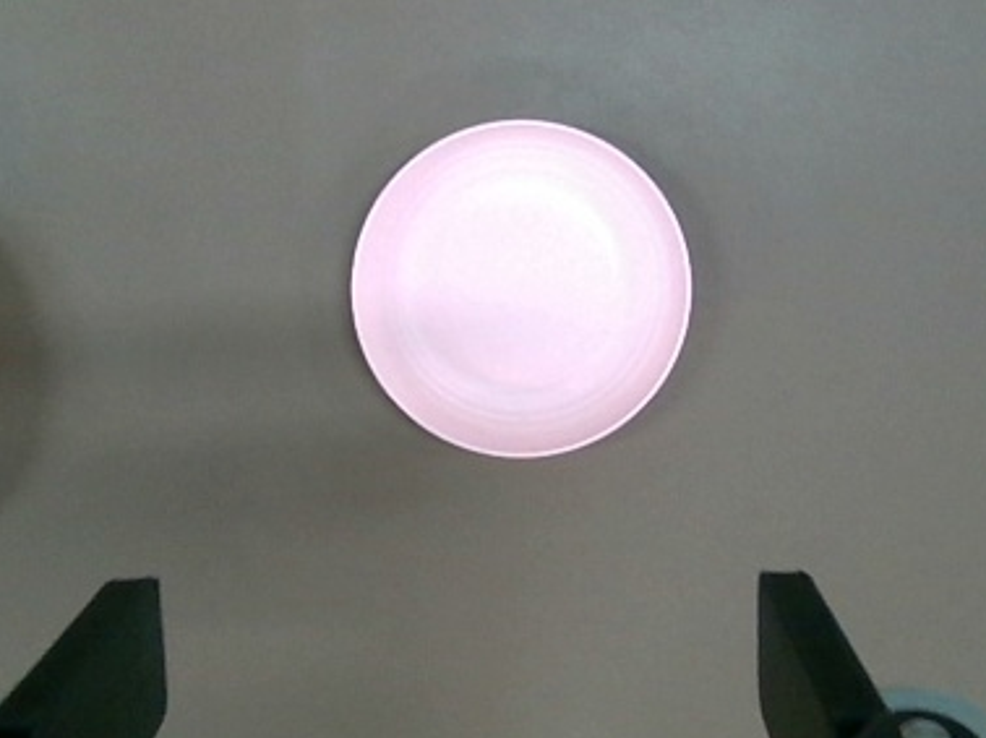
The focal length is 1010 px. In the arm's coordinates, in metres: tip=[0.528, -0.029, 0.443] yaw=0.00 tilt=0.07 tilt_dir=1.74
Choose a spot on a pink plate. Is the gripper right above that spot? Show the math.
Pink plate: at (517, 259)
Spot straight below the gripper: (512, 289)
Offset right in the picture ≈ 0.003 m
Offset up in the picture ≈ 0.018 m
Picture right, in the arm's axes = (cos(yaw), sin(yaw)) = (cos(0.00), sin(0.00)) = (1.000, 0.000)
Picture up, in the arm's axes = (-sin(yaw), cos(yaw)) = (0.000, 1.000)
Move = offset right × picture right + offset up × picture up = 0.003 × (1.000, 0.000) + 0.018 × (0.000, 1.000) = (0.003, 0.018) m
New position = tip + move = (0.528, -0.029) + (0.003, 0.018) = (0.531, -0.011) m
Distance to move = √(0.003² + 0.018²) = 0.018 m
Lined up (within 0.02 m)? 0.018 < 0.02, so yes
